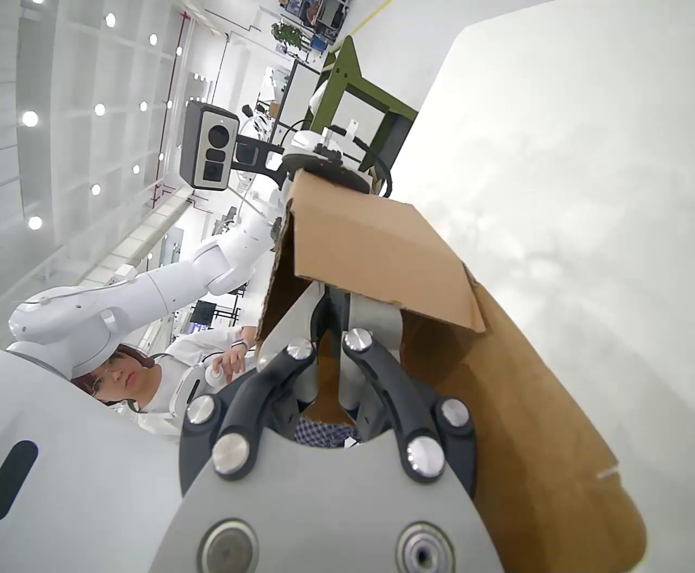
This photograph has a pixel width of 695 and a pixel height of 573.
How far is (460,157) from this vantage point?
40.5 cm

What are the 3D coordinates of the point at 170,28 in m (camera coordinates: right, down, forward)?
(-3.077, -4.577, 4.405)

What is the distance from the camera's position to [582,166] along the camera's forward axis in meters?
0.239

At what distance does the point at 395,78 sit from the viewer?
1.911 meters

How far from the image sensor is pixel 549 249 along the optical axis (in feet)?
0.838

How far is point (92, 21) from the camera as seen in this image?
9.993 feet

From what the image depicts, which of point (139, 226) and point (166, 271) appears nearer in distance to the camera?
point (166, 271)

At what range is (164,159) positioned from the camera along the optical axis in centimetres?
548.7

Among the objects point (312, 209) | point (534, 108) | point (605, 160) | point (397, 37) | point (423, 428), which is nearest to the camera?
point (423, 428)

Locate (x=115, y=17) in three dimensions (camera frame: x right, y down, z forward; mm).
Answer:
(-3249, -3786, 3327)

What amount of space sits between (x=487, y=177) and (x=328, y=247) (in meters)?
0.348

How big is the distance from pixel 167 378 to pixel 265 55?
6015mm

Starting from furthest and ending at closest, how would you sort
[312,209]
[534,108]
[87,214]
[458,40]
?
1. [87,214]
2. [458,40]
3. [534,108]
4. [312,209]

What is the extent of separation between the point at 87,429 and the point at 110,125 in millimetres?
5809

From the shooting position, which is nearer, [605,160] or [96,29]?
[605,160]

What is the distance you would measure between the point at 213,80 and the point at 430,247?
675.0 cm

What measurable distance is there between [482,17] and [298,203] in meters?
1.865

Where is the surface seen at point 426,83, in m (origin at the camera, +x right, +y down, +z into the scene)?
(0.552, -1.182, 1.533)

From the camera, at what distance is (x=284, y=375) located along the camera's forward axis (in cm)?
7.7

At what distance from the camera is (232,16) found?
432.6 cm

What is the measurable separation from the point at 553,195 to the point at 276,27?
17.264 feet

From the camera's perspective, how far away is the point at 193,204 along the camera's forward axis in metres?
5.543

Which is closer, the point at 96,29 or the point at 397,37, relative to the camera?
the point at 397,37
